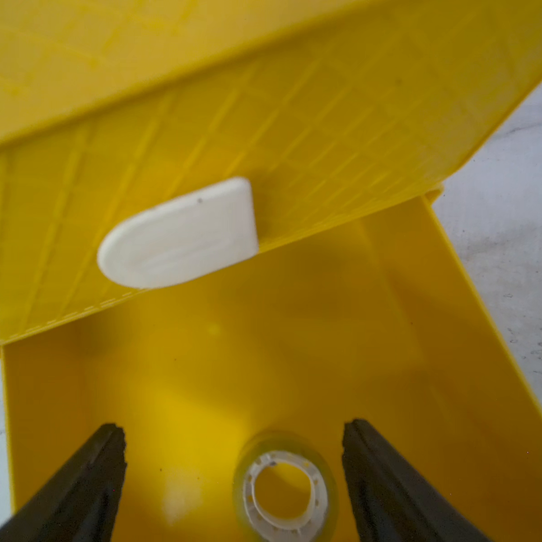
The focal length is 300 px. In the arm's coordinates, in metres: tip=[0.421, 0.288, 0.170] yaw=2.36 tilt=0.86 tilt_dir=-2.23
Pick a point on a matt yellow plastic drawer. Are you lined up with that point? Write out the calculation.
Matt yellow plastic drawer: at (231, 356)
Where the gripper would land, going straight down: (249, 423)
Error right in the image: about -0.009 m
Error up in the image: about 0.030 m
Image right, in the arm's axes = (cos(yaw), sin(yaw)) = (cos(2.36), sin(2.36)) = (-0.710, 0.704)
Image up, in the arm's axes = (-sin(yaw), cos(yaw)) = (-0.704, -0.710)
Move = error right * image right + error up * image up = -0.009 * (-0.710, 0.704) + 0.030 * (-0.704, -0.710) = (-0.015, -0.028) m
Goal = tip + move = (0.421, 0.288) + (-0.015, -0.028) = (0.406, 0.260) m
Distance to move = sqrt((-0.015)^2 + (-0.028)^2) = 0.032 m
Lined up (within 0.02 m)? 0.032 >= 0.02, so no
